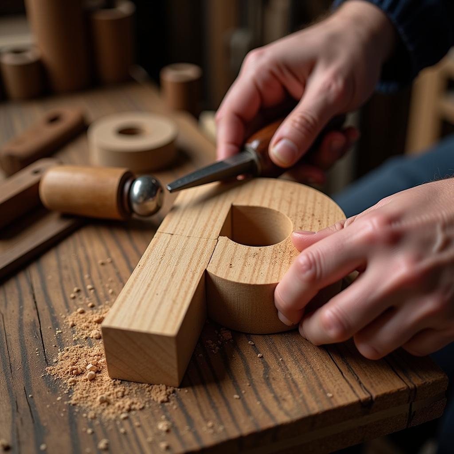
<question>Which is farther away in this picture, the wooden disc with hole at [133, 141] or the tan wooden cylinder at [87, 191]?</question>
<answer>My answer is the wooden disc with hole.</answer>
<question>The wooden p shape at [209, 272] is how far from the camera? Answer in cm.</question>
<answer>Estimated at 49.6 cm.</answer>
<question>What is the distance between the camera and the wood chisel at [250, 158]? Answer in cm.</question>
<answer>Close to 60.2 cm.</answer>
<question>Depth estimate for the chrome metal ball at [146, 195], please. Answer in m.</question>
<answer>Looks like 0.578 m.</answer>
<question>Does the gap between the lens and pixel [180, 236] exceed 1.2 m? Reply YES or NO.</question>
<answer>NO</answer>
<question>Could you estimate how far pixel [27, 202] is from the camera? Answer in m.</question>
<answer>Depth: 0.622 m.</answer>
